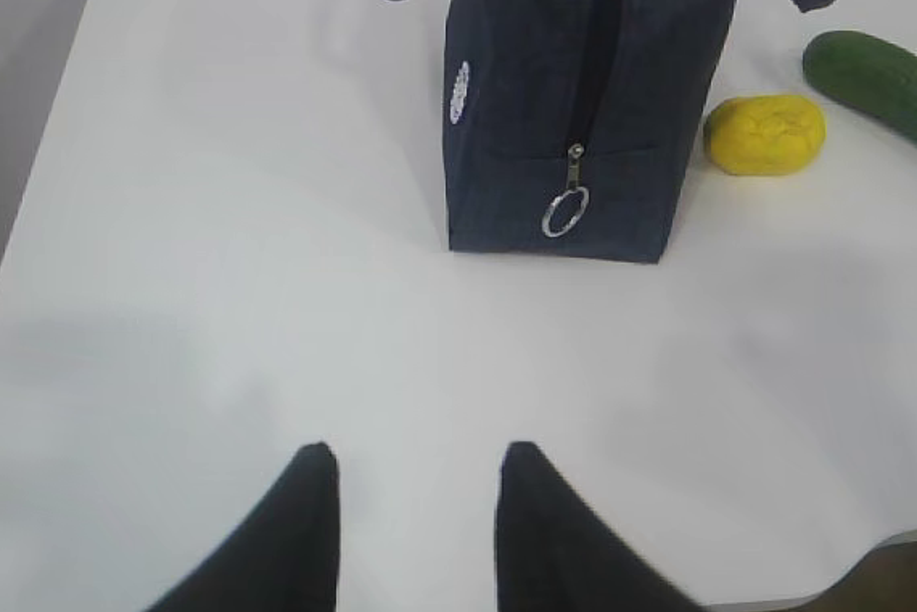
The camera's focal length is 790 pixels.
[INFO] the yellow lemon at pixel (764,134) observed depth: 49cm
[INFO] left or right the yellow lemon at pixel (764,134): right
